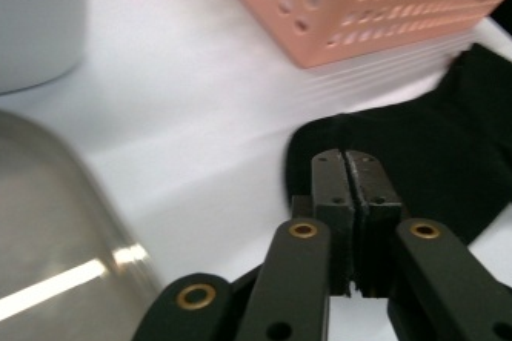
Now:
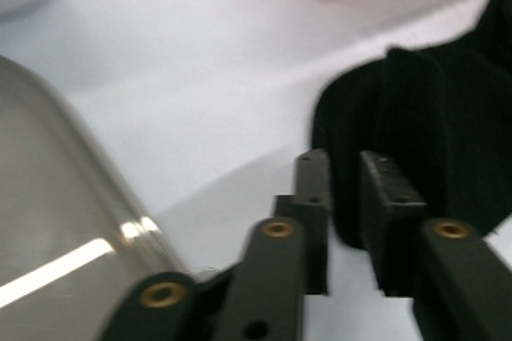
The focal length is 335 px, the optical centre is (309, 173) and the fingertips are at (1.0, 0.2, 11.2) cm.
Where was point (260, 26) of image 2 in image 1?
[253, 95]
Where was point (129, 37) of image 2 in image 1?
[140, 104]
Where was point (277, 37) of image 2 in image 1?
[268, 105]
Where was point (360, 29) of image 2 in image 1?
[342, 99]
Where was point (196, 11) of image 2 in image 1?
[198, 82]
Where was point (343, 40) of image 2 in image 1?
[326, 108]
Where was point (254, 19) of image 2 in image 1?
[248, 89]
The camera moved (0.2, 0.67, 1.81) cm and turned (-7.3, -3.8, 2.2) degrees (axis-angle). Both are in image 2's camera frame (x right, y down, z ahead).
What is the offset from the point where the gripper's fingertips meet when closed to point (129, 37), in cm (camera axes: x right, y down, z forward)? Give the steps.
In image 1: (140, 104)
Lens distortion: small
Without the rotation = (140, 104) rotated by (7.3, 3.8, -2.2) degrees = (159, 67)
Disparity in x = 159 − 129 = 30 px
Pixels from centre = 159 − 309 = -150 px
Depth = (focal length × move right − pixels from centre × move ahead) / disparity = (335 × 0.2 − (-150) × 1.81) / 30 = (67 − (-271.5)) / 30 = 338.5 / 30 = 11.3 cm
Right of the camera = (x − centre x) × depth / focal length = (129 − 309) × 11.3 / 335 = -6.1 cm
Down from the camera = (y − centre y) × depth / focal length = (37 − 173) × 11.3 / 335 = -4.6 cm
From the fingertips = (right, down, depth) − fingertips = (-6.1, -4.6, 11.3) − (1.0, 0.2, 11.2) = (-7.1, -4.8, 0.1) cm
Is that point where the fingertips would close? no
